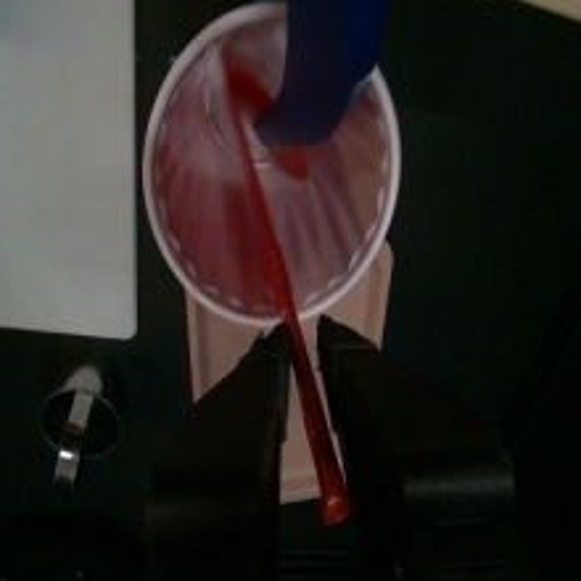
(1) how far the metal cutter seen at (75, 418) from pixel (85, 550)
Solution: Pixel (85, 550) lies at a distance from the metal cutter seen at (75, 418) of about 15.4 cm.
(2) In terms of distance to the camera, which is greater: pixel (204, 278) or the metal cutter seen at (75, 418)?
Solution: Of the pair pixel (204, 278) and the metal cutter seen at (75, 418), the one farther out is the metal cutter seen at (75, 418).
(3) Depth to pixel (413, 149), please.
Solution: The distance from the camera to pixel (413, 149) is 28.0 cm.
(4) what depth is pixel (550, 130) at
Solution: From the viewpoint of this photo, pixel (550, 130) is 28.8 cm away.
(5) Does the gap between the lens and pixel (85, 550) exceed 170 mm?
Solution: yep
